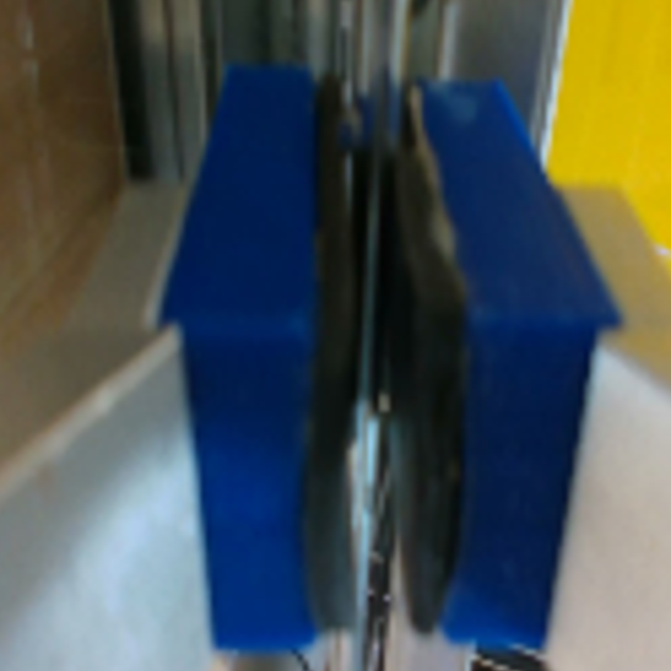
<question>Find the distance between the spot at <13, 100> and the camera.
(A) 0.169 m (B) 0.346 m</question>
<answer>(A) 0.169 m</answer>
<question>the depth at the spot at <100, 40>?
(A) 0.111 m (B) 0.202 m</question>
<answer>(B) 0.202 m</answer>
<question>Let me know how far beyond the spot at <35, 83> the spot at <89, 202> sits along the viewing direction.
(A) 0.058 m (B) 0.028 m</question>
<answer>(B) 0.028 m</answer>
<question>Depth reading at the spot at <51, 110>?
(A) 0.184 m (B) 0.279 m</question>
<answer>(A) 0.184 m</answer>
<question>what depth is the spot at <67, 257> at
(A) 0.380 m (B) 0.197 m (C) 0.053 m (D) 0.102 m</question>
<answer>(B) 0.197 m</answer>
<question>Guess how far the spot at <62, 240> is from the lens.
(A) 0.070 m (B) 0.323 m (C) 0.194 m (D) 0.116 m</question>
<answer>(C) 0.194 m</answer>
